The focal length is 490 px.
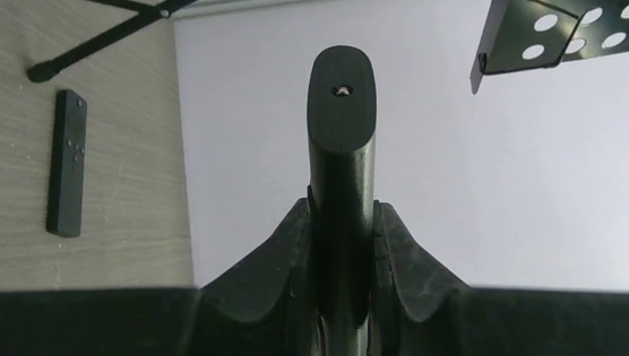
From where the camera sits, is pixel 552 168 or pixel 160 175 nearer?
pixel 160 175

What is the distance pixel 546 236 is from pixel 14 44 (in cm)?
82.1

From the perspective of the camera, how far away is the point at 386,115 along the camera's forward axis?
886 mm

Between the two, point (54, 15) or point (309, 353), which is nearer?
point (309, 353)

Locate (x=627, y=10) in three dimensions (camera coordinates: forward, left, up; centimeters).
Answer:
(43.0, -29.5, 15.8)

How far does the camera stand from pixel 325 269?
116 mm

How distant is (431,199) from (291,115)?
296 millimetres

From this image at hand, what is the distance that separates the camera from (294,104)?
899mm

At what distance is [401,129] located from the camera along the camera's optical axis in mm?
881

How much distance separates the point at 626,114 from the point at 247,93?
2.307 ft

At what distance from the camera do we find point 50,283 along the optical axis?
47.4 centimetres

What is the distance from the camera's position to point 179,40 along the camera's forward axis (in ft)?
3.040

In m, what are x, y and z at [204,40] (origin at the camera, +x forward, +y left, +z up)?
(0.924, 0.207, 0.261)

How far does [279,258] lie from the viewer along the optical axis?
0.326 feet

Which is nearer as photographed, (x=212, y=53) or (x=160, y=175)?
(x=160, y=175)

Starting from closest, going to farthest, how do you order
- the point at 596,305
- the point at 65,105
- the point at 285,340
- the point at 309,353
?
the point at 596,305, the point at 285,340, the point at 309,353, the point at 65,105

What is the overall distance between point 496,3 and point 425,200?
19.93 inches

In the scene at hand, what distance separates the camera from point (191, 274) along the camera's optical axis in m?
0.849

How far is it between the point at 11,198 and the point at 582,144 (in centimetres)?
86.1

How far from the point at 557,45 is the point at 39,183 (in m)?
0.518

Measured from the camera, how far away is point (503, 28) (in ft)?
1.342

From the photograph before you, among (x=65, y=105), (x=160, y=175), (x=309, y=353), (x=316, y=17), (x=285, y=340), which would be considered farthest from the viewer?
(x=316, y=17)

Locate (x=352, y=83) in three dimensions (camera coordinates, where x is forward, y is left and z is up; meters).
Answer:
(0.102, -0.008, 0.020)
